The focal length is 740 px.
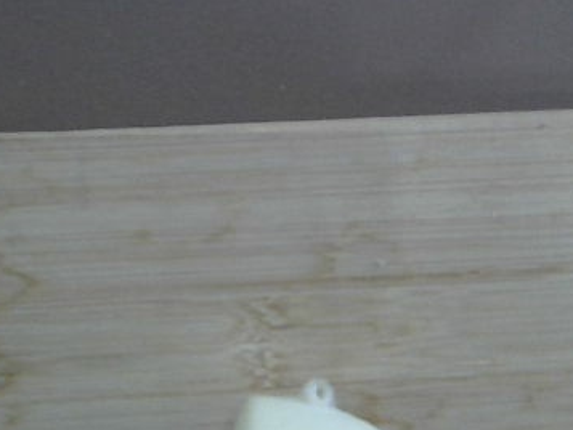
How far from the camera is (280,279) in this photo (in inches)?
6.97

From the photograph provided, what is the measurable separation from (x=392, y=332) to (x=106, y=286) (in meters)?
0.069

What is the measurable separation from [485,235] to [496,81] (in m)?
0.044

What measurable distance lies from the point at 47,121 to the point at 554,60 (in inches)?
5.30

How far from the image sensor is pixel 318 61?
19.3 cm

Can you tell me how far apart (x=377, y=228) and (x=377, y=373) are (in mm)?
35

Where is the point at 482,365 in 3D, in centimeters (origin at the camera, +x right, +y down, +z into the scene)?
(4.7, 3.6, 18.6)

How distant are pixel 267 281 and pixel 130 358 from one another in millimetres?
37

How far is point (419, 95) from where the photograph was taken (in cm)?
19.7

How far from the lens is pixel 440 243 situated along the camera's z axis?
182 mm

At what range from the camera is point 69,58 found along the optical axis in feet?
0.605

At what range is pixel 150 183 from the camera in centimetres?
17.1

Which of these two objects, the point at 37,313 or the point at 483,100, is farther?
the point at 483,100

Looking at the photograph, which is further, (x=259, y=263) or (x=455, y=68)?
(x=455, y=68)

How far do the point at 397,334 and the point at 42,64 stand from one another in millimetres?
111

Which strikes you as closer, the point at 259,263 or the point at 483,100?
the point at 259,263

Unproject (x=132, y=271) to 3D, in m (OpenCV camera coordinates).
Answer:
(-0.036, 0.013, 0.172)

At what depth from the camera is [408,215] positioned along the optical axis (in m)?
0.181

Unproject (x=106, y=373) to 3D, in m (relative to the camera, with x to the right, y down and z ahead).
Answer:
(-0.042, 0.037, 0.173)

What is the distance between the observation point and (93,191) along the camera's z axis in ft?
0.556

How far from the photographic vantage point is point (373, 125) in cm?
17.8
